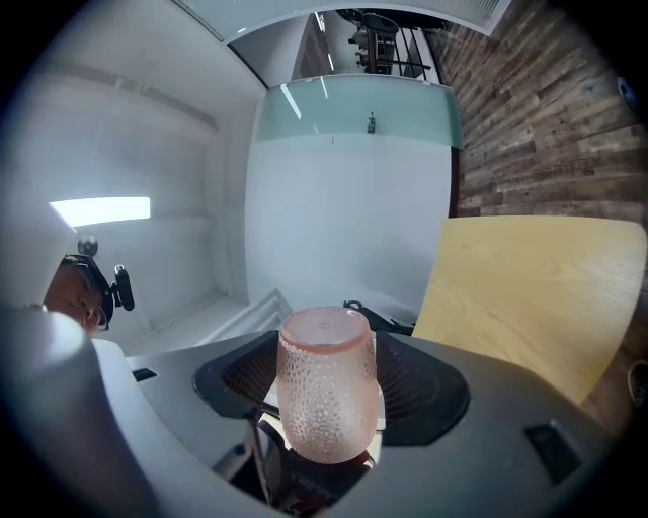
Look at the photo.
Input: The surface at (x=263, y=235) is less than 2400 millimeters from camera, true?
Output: yep
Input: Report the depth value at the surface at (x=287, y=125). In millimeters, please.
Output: Somewhere near 1447 millimeters.
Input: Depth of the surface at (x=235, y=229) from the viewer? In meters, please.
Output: Approximately 2.014 meters.
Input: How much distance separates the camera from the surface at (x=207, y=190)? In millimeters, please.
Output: About 1983 millimeters from the camera.
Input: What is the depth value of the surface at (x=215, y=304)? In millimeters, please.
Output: Close to 2137 millimeters.
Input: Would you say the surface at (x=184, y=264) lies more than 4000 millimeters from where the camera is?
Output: nope
